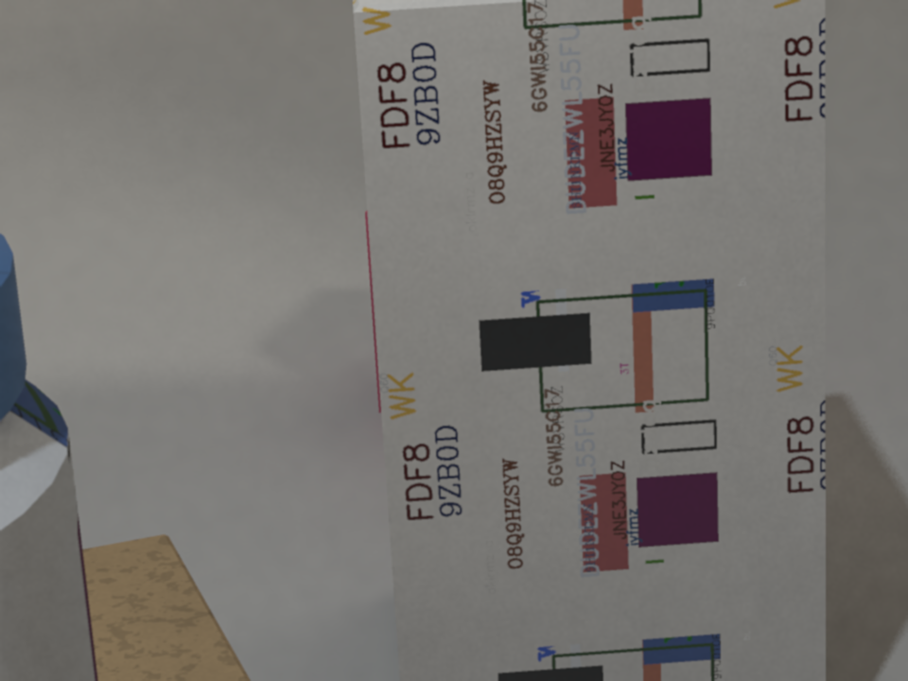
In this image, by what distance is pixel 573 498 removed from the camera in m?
0.33

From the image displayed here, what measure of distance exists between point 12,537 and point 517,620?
0.14m

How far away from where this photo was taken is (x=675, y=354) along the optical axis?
320mm

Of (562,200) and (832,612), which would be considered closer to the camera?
(562,200)

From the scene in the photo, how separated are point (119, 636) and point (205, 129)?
1.470 ft

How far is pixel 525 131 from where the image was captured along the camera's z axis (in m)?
0.31

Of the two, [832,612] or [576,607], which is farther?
[832,612]

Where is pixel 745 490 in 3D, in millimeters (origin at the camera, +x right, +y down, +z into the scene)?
(42, 22, 328)

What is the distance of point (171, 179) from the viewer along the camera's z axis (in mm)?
690

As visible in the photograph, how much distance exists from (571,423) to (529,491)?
12mm

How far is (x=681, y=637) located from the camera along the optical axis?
0.34 m

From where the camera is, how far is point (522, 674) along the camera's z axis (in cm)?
33.5

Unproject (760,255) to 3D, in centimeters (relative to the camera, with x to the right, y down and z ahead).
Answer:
(4.3, -1.2, 31.6)

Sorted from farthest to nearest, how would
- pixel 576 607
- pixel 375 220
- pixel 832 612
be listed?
1. pixel 832 612
2. pixel 576 607
3. pixel 375 220

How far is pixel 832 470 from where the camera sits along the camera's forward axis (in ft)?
1.48

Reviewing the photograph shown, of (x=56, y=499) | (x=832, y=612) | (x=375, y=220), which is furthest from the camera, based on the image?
(x=832, y=612)

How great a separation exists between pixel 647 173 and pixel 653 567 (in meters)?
0.06

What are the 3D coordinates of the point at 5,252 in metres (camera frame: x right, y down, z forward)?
(-0.042, -0.008, 0.210)

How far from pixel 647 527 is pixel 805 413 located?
1.10 inches

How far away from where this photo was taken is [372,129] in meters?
0.31

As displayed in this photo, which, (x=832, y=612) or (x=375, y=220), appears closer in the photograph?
(x=375, y=220)

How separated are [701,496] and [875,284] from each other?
24.4 centimetres

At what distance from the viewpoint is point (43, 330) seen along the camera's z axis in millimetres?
560
